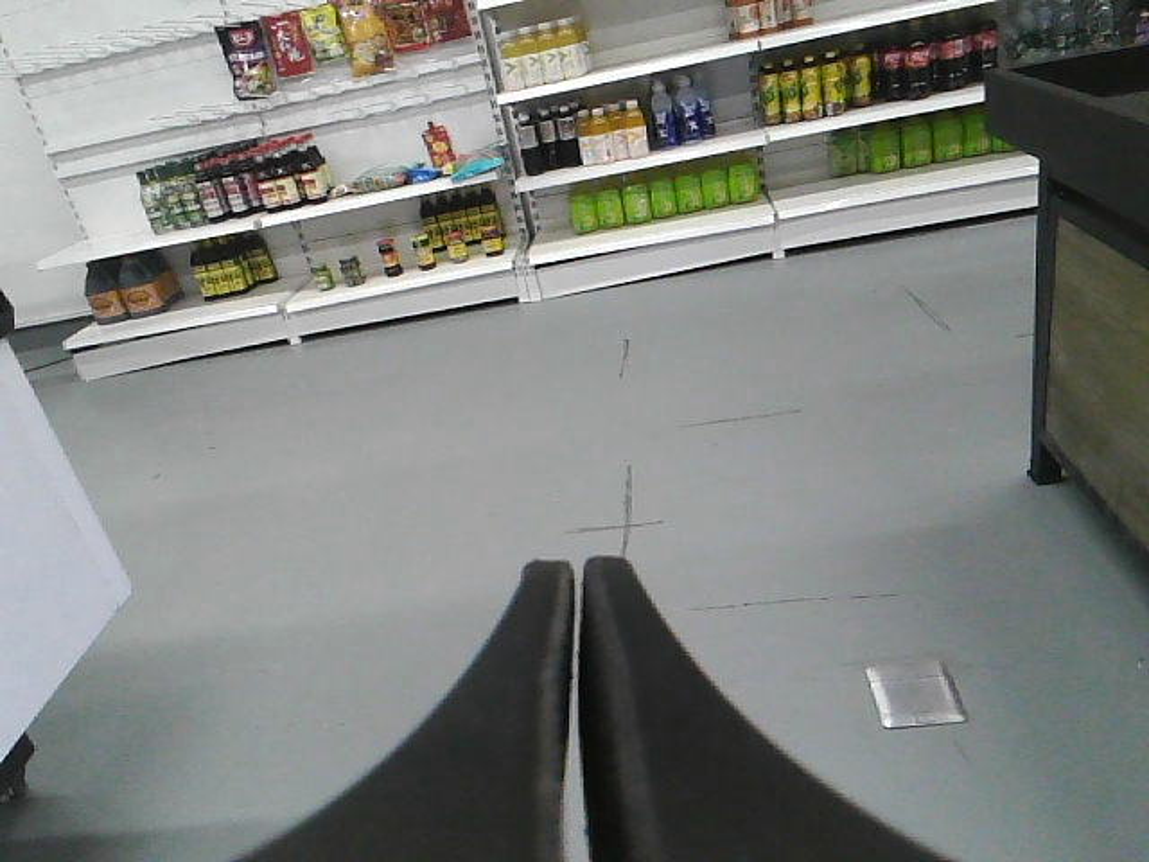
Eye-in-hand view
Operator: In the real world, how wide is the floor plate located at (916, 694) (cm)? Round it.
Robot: Close to 12 cm.
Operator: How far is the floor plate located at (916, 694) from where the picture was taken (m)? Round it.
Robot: 1.29 m from the camera.
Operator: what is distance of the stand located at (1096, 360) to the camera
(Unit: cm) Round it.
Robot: It's about 137 cm away.
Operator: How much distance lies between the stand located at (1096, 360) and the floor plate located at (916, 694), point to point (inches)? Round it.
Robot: My estimate is 23 in.
